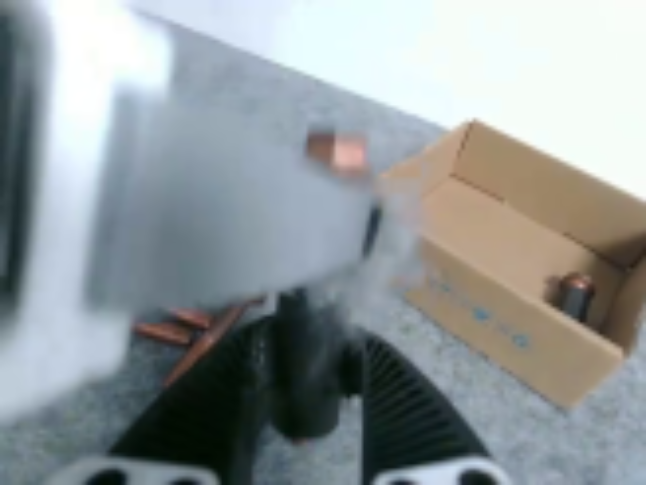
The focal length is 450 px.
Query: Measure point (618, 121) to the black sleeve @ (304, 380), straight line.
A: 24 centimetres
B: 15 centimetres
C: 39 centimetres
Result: C
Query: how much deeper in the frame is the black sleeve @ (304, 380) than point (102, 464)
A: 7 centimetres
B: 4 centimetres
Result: B
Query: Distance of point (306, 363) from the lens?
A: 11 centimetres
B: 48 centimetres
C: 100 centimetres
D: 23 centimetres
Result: A
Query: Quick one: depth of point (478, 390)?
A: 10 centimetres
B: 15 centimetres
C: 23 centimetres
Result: C
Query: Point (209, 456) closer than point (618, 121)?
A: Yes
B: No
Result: A
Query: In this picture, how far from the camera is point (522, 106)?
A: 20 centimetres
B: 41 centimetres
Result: B
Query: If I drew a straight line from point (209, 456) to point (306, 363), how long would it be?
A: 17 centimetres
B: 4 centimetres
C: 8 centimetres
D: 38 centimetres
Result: B
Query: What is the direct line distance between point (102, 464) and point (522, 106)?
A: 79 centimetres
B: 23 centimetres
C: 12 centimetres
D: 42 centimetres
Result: D
